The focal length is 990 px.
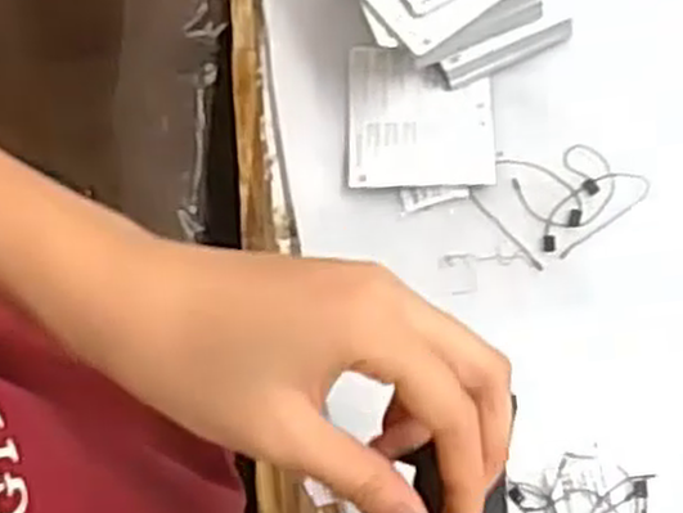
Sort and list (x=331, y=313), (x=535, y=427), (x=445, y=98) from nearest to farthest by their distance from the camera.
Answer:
(x=331, y=313) < (x=535, y=427) < (x=445, y=98)

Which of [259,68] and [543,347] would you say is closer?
[543,347]

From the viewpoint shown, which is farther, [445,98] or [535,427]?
[445,98]

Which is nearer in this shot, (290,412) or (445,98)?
(290,412)

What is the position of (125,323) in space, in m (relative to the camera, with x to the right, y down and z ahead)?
(-0.059, 0.019, 0.287)

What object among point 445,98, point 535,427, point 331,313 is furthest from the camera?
point 445,98

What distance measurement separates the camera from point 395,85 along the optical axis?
65.5 cm

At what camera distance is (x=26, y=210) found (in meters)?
0.30

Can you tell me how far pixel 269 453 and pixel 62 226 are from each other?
0.09 m

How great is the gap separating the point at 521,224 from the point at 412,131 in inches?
3.68

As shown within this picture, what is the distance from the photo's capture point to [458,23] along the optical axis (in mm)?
602

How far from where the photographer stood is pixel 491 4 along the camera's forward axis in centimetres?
60.8

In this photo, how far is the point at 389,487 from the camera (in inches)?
11.49

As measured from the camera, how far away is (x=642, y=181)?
622 millimetres

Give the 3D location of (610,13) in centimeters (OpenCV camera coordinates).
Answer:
(17.8, -15.9, 66.2)

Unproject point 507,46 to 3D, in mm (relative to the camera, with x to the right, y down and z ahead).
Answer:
(107, -132, 645)

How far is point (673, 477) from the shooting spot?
1.840 ft

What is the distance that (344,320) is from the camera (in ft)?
0.92

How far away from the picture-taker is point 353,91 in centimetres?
66.3

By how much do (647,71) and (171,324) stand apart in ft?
1.52

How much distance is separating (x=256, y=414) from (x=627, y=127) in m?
0.43

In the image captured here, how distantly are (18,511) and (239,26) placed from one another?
0.48 metres

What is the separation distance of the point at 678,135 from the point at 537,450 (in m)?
0.23
